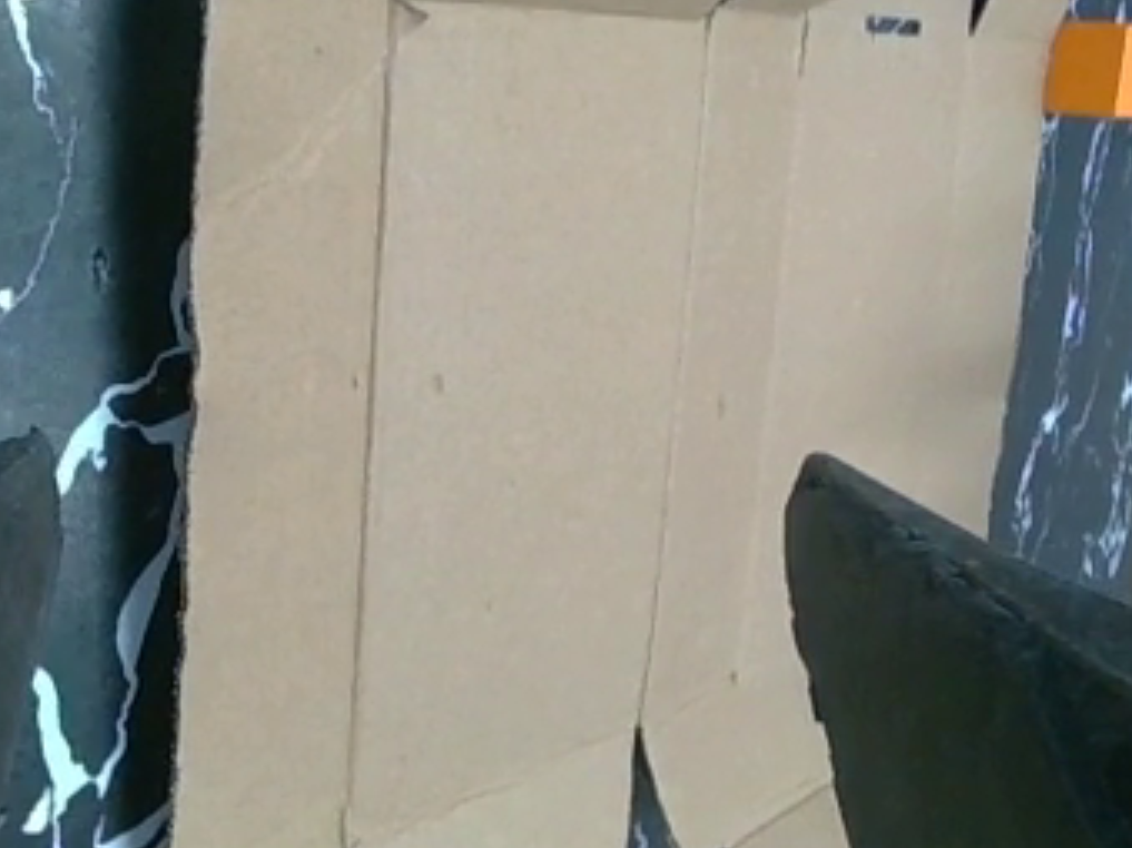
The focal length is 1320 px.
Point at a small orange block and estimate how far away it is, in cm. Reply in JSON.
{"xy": [1103, 68], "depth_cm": 40.6}
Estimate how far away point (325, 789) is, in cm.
25.6
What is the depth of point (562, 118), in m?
0.268
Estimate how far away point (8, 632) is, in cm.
13.4
